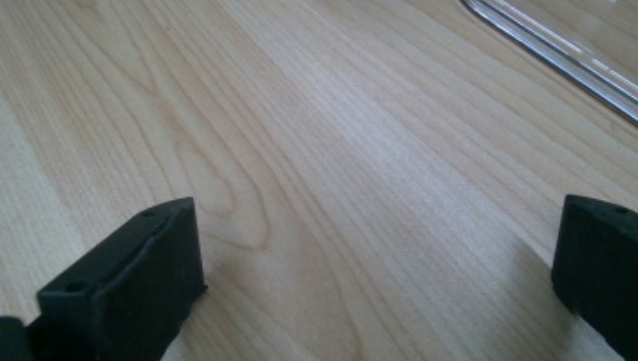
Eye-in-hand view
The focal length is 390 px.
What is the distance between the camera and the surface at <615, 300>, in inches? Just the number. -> 2.6
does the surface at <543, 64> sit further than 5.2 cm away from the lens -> yep
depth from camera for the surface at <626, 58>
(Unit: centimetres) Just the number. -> 12.6
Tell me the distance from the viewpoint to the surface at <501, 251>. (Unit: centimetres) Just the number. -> 9.9
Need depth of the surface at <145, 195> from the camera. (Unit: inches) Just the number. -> 4.4
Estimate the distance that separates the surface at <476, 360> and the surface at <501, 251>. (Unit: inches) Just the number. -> 1.1
